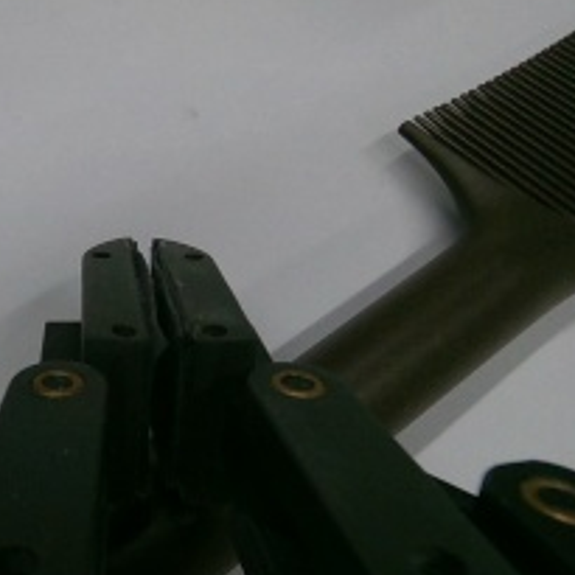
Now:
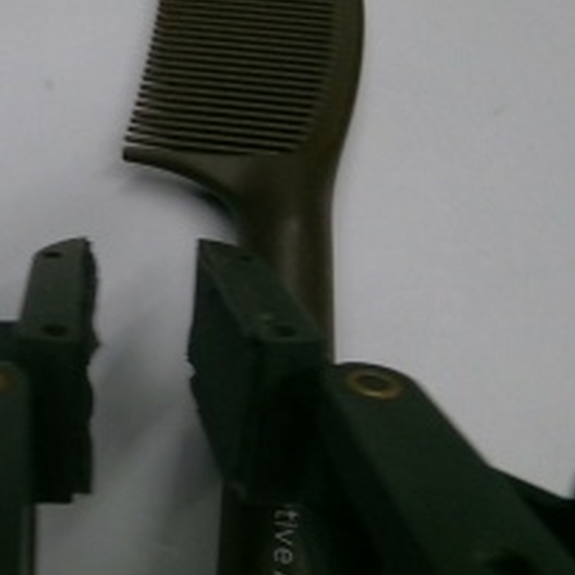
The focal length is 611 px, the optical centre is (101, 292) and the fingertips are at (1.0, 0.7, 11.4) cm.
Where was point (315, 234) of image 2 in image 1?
[521, 298]
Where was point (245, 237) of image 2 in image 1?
[444, 263]
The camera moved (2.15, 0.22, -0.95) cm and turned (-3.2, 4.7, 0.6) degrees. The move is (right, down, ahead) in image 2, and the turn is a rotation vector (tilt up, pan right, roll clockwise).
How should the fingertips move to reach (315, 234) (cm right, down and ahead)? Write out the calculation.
In image 1: (521, 298)
Lens distortion: small
Without the rotation = (521, 298) rotated by (3.2, -4.7, -0.6) degrees = (451, 260)
Shift in x = 451 − 315 = 136 px
Pixels from centre = 451 − 101 = 350 px
Depth = (focal length × move right − pixels from centre × move ahead) ÷ shift = (611 × 2.15 − 350 × (-0.95)) ÷ 136 = (1313.65 − (-332.5)) ÷ 136 = 1646.15 ÷ 136 = 12.1 cm
Right of the camera = (x − centre x) × depth ÷ focal length = (315 − 101) × 12.1 ÷ 611 = 4.2 cm
Down from the camera = (y − centre y) × depth ÷ focal length = (234 − 292) × 12.1 ÷ 611 = -1.1 cm
Offset = (right, down, depth) − fingertips = (4.2, -1.1, 12.1) − (1.0, 0.7, 11.4) = (3.2, -1.8, 0.7) cm
Between the fingers? maybe
